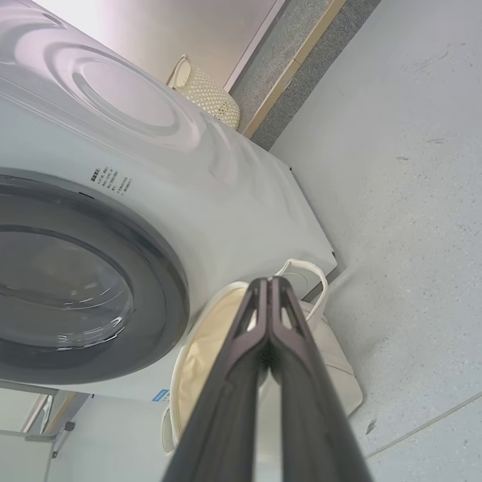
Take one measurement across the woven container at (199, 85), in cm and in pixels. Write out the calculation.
True size: about 26.4 cm
Endpoints: (174, 67), (240, 115)
Size in the image = sqrt((240 - 174)^2 + (115 - 67)^2) = 82 px
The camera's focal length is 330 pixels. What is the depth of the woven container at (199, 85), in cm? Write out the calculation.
Distance from the camera = focal length * true size / size in the image = 330 * 26.4 / 82 = 106.2 cm
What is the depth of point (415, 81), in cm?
74.8
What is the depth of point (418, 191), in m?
0.631
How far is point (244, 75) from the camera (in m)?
1.322
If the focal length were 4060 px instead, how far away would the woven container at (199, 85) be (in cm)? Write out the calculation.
Distance from the camera = focal length * true size / size in the image = 4060 * 26.4 / 82 = 1307.1 cm
